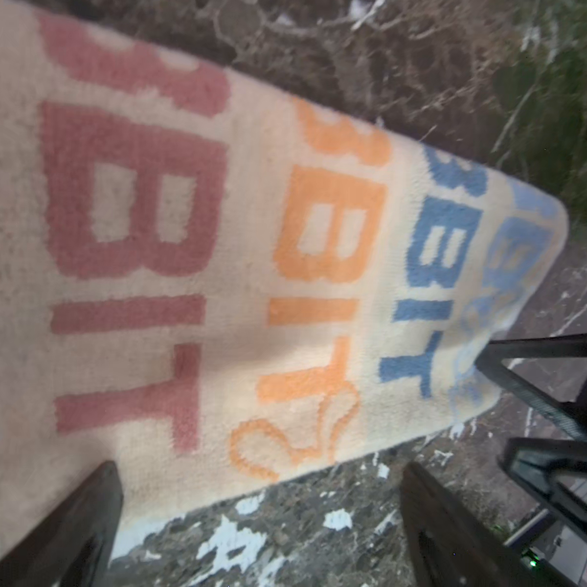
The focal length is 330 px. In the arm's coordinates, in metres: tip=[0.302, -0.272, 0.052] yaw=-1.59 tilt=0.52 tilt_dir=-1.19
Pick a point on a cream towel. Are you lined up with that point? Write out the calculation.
Cream towel: pixel (207, 255)
Where the gripper would land: (219, 428)
Offset right in the picture ≈ -0.002 m
Offset up in the picture ≈ 0.058 m
Picture right, in the arm's axes = (cos(yaw), sin(yaw)) = (cos(-1.59), sin(-1.59)) = (-0.019, -1.000)
Picture up, in the arm's axes = (-sin(yaw), cos(yaw)) = (1.000, -0.019)
Move = offset right × picture right + offset up × picture up = -0.002 × (-0.019, -1.000) + 0.058 × (1.000, -0.019) = (0.058, 0.001) m
Goal = tip + move = (0.302, -0.272) + (0.058, 0.001) = (0.360, -0.271) m
Distance to move = √(0.058² + 0.001²) = 0.058 m
Lined up (within 0.02 m)? 0.058 ≥ 0.02, so no
